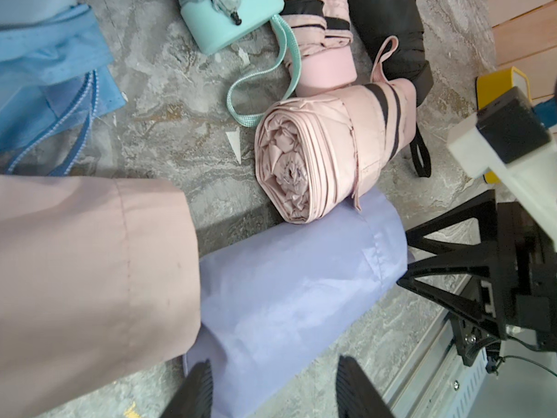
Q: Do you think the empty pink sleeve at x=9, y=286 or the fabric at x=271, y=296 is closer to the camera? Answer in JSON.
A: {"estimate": "empty pink sleeve"}
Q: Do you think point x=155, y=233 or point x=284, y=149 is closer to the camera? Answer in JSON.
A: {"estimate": "point x=155, y=233"}
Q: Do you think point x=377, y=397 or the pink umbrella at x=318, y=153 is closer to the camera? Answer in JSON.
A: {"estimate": "point x=377, y=397"}
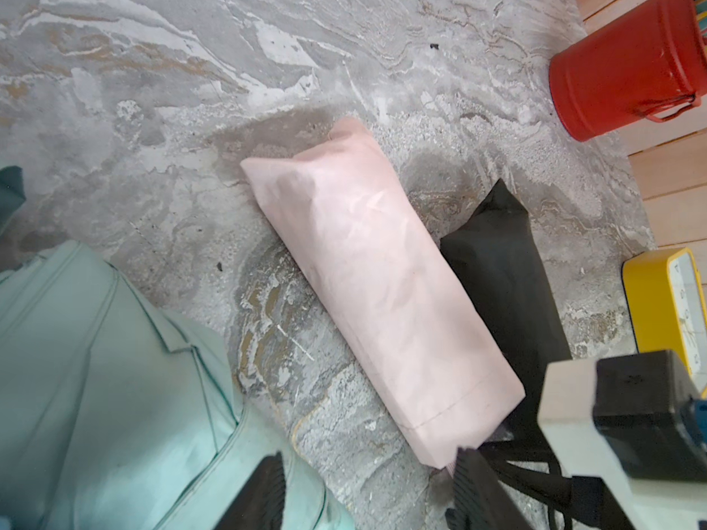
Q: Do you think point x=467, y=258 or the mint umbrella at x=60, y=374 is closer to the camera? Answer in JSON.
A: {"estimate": "mint umbrella at x=60, y=374"}
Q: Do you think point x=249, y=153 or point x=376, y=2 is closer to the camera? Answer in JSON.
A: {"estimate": "point x=249, y=153"}
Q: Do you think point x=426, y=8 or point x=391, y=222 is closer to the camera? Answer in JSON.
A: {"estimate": "point x=391, y=222"}
